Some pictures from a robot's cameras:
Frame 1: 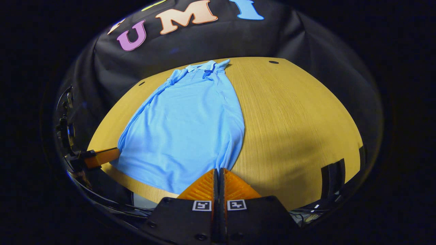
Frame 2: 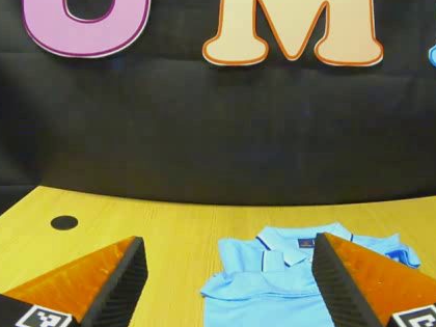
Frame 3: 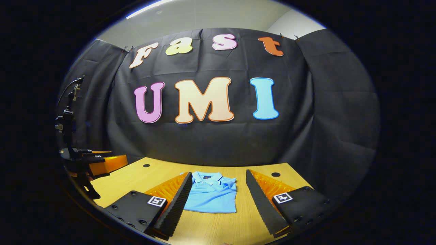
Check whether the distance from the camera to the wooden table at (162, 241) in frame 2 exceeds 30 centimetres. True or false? true
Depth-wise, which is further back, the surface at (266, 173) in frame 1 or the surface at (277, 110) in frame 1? the surface at (277, 110) in frame 1
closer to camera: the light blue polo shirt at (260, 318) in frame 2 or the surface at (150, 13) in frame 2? the light blue polo shirt at (260, 318) in frame 2
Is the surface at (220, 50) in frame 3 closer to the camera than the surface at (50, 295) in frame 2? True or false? false
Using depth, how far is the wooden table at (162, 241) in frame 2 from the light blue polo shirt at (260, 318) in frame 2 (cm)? 22.7 centimetres
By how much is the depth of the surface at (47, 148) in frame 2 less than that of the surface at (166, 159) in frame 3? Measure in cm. 9.4 centimetres
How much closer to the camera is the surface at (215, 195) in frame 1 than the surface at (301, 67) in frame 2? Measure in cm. 45.9 centimetres
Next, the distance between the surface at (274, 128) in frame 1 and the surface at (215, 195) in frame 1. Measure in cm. 17.1 centimetres
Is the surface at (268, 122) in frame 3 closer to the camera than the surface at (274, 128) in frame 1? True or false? false
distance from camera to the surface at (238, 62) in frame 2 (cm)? 53.6 centimetres
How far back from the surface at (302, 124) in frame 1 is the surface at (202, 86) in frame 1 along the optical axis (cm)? 15.2 centimetres
